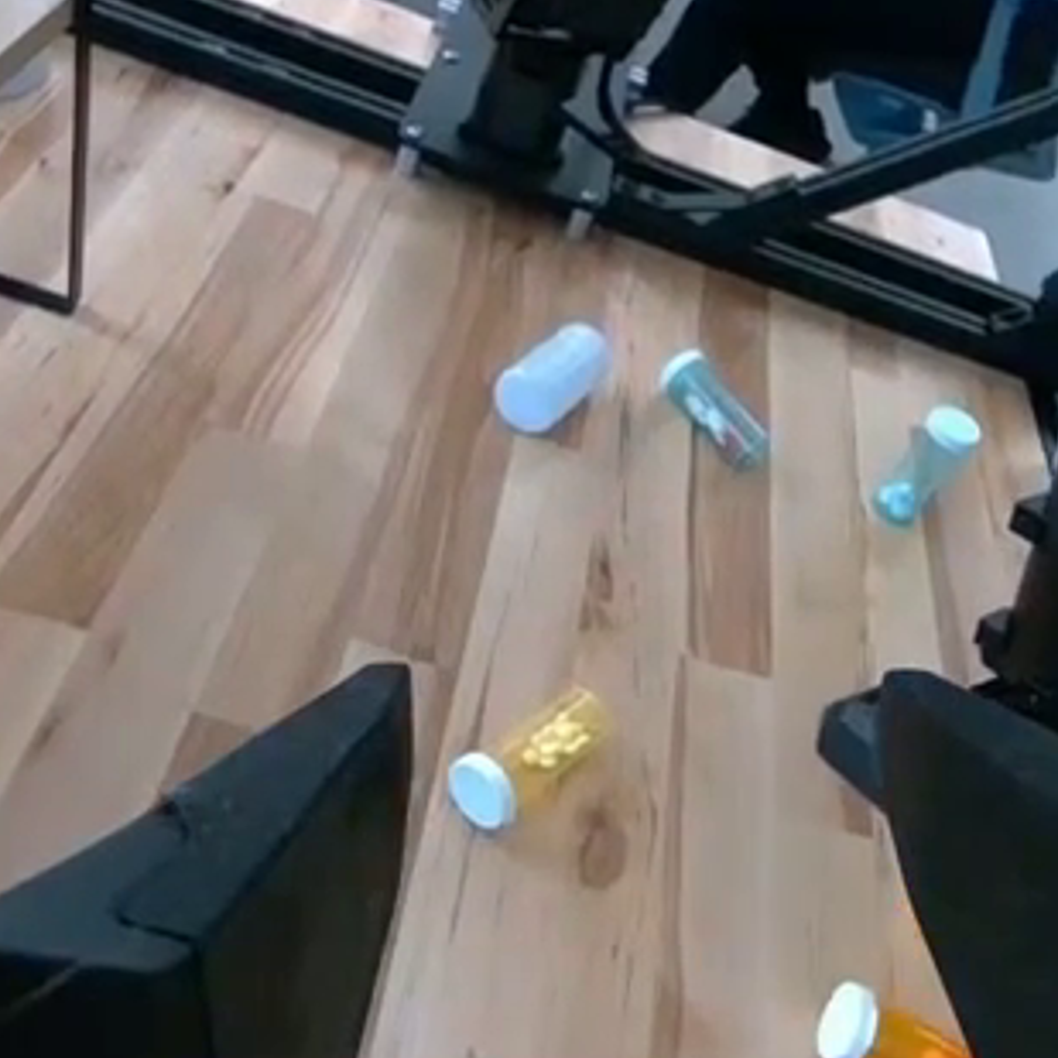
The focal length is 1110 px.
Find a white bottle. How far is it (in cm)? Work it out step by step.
Location: (552, 378)
Edge pixels: (504, 420), (600, 336)
Span in the image = sqrt((600 - 504)**2 + (420 - 336)**2) = 128 px
Real span ~ 6.4 cm
Depth = focal length * real span / span in the image = 1110 * 6.4 / 128 = 55.5 cm
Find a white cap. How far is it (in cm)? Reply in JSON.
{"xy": [850, 1011], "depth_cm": 36.8}
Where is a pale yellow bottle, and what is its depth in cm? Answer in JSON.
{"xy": [501, 778], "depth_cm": 38.0}
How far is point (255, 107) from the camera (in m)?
0.638
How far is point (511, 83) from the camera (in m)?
0.627
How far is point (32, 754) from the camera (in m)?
0.354
